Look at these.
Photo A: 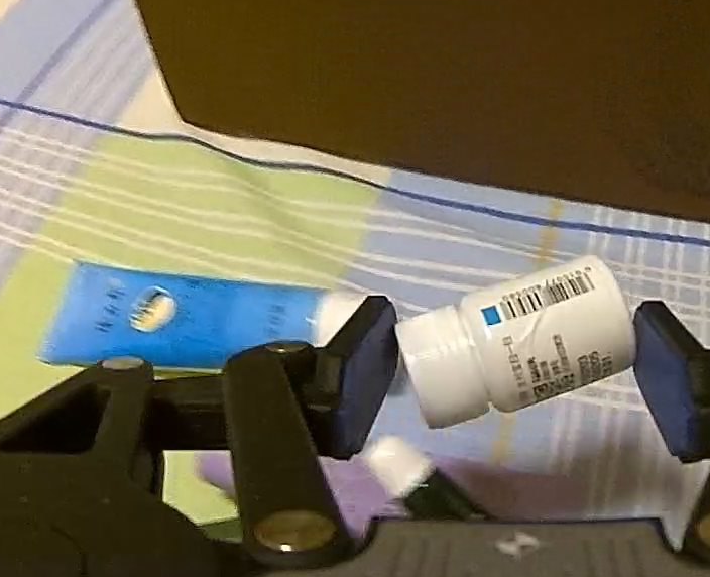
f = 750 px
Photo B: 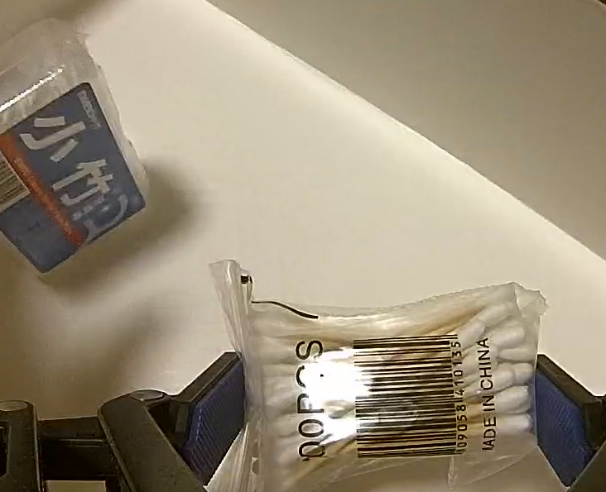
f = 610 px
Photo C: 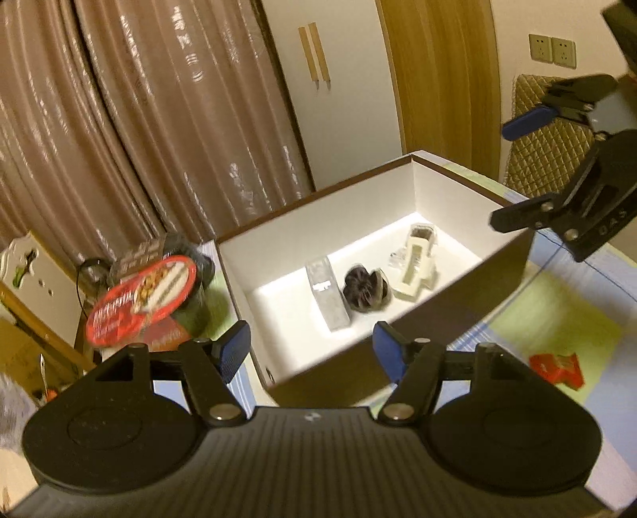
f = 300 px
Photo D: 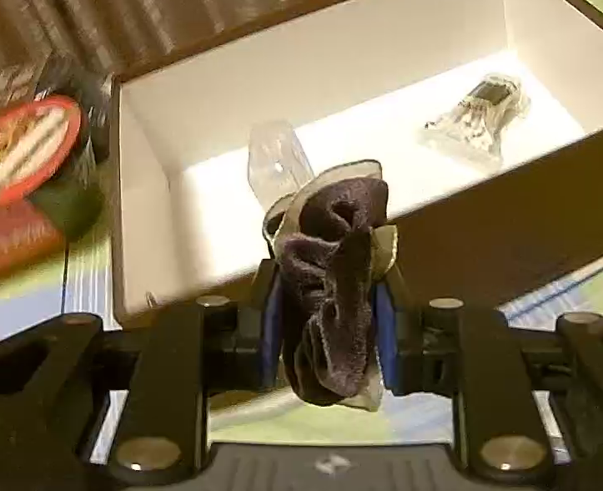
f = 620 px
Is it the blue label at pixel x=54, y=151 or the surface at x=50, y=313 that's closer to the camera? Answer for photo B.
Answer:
blue label at pixel x=54, y=151
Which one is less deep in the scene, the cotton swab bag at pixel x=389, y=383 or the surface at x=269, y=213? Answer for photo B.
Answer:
cotton swab bag at pixel x=389, y=383
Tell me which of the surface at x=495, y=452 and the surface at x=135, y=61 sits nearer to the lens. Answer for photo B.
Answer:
surface at x=495, y=452
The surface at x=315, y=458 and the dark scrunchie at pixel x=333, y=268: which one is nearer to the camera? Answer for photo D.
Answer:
surface at x=315, y=458
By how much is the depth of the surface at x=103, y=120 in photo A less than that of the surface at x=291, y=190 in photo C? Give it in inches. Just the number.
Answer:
47.8
